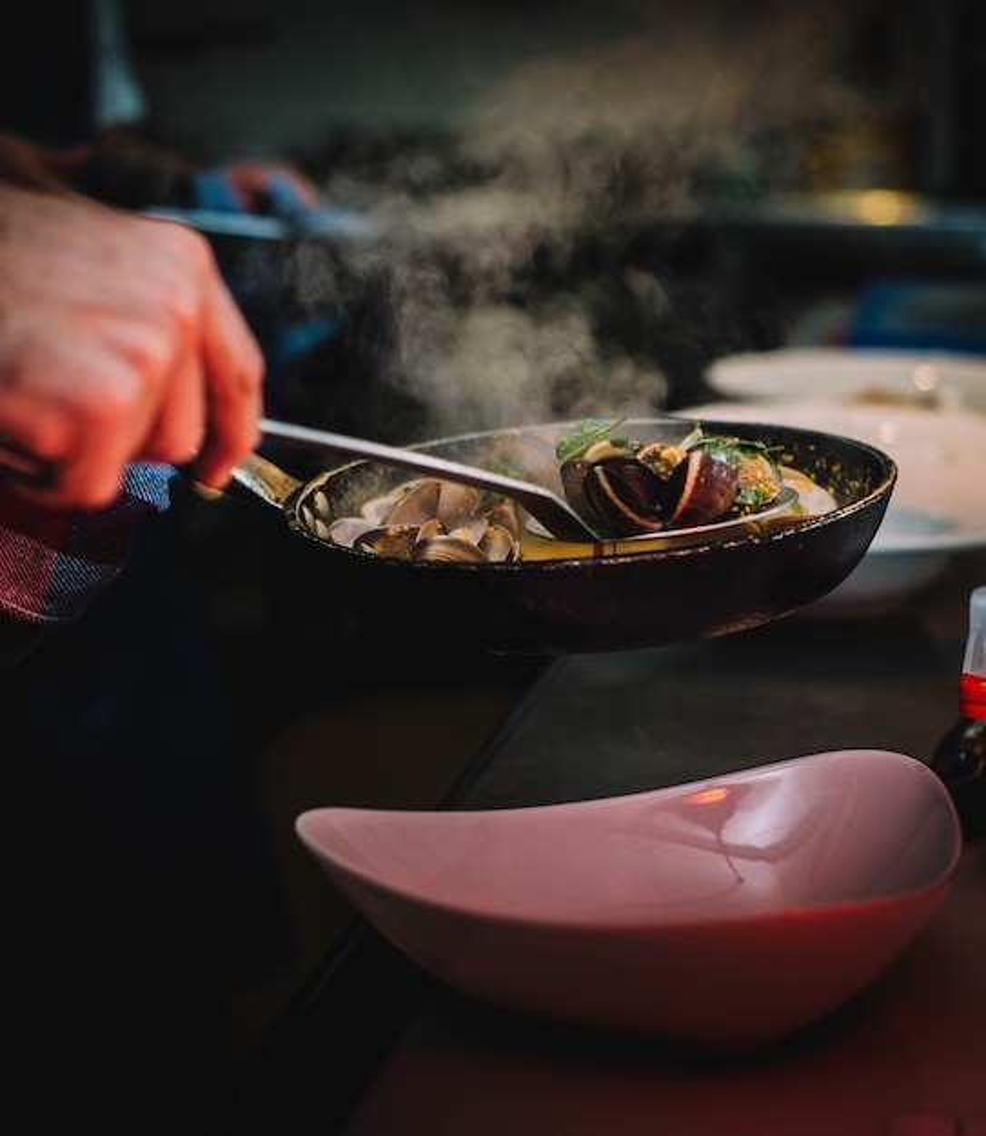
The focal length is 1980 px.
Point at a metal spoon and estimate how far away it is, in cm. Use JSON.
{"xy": [445, 469], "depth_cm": 80.4}
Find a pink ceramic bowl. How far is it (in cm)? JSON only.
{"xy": [663, 891], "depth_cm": 80.1}
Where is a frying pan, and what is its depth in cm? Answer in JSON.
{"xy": [596, 579], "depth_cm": 80.4}
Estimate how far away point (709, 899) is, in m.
0.796
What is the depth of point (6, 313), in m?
0.696
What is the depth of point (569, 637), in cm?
82.6
